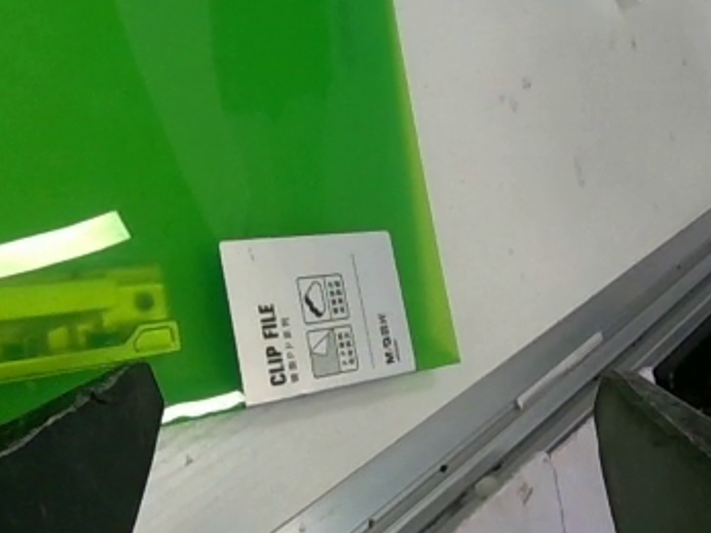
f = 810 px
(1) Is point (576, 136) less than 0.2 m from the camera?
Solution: No.
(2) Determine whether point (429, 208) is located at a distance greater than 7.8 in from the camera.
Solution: Yes.
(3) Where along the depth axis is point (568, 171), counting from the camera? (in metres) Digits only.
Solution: 0.384
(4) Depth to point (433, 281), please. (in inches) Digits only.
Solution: 12.2
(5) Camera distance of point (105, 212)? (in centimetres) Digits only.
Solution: 24.1
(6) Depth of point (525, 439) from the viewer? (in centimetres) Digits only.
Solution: 35.4
